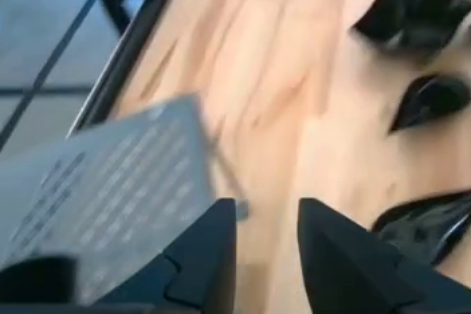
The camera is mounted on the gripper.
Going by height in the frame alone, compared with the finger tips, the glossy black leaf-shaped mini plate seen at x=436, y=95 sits higher.
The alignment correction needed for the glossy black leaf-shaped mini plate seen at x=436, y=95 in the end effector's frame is 6.4 inches to the right and 1.1 inches down.
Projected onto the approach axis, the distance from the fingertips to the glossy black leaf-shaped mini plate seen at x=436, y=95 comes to 10.1 inches.
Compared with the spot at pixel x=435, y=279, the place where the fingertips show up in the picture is higher.
